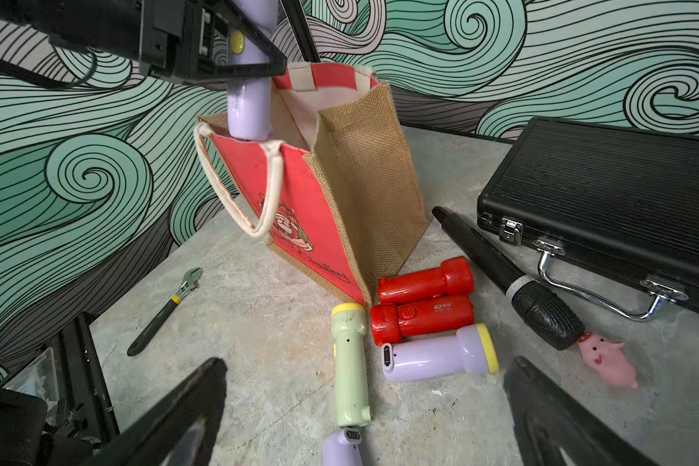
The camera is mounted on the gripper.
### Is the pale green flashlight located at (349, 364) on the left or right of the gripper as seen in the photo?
Left

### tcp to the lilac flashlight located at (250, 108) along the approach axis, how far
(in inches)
8.4 inches

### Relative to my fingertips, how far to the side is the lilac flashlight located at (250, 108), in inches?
4.1 inches left

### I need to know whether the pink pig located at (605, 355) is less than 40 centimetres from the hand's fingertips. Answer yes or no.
Yes

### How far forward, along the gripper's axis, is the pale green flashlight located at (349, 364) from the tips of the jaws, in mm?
160 millimetres

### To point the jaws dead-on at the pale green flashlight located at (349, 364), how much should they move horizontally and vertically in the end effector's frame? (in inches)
0.5 inches left, 8.2 inches down

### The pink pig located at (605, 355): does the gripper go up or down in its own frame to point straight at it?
Down

